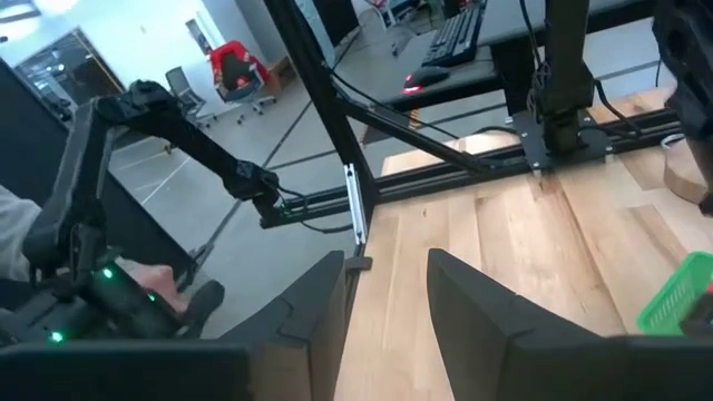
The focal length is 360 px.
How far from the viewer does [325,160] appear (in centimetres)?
296.5

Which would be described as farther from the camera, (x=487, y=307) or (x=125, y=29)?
(x=125, y=29)

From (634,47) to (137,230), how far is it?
359.5cm

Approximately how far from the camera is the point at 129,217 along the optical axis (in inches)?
82.47

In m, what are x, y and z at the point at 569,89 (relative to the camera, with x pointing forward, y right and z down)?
(0.525, 0.318, -0.166)

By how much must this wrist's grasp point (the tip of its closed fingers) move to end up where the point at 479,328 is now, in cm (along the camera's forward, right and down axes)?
(-3.7, 1.5, 0.7)

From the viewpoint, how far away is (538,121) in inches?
23.99

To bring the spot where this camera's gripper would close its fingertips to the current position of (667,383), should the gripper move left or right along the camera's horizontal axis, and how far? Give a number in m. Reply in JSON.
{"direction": "right", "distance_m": 0.021}

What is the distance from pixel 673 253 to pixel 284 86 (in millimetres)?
5100

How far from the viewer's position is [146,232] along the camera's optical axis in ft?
7.119

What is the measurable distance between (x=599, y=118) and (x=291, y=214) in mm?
649

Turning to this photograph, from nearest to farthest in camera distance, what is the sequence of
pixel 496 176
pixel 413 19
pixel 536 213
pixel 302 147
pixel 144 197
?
pixel 536 213 < pixel 496 176 < pixel 302 147 < pixel 144 197 < pixel 413 19

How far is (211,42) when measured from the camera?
4858 mm

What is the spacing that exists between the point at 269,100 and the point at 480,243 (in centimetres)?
487.0

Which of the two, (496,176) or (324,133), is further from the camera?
(324,133)

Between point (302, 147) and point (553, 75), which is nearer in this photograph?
point (553, 75)

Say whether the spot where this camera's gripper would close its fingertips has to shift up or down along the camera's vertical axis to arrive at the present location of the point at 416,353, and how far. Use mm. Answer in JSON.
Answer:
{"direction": "down", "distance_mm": 171}

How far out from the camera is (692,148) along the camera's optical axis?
0.228m

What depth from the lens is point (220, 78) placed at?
469.6 centimetres

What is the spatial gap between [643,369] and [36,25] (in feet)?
21.327

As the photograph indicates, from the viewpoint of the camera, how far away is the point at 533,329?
61mm

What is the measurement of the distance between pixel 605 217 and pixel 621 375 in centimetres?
56.0

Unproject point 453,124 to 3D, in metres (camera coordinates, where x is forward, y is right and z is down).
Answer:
(2.640, 0.739, -0.575)

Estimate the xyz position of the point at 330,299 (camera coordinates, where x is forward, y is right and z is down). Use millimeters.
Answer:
(72, -5, 19)

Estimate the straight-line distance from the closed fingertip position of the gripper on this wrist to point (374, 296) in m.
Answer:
0.460

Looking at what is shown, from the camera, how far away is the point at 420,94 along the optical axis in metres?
0.960

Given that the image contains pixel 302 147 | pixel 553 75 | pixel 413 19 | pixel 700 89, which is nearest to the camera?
pixel 700 89
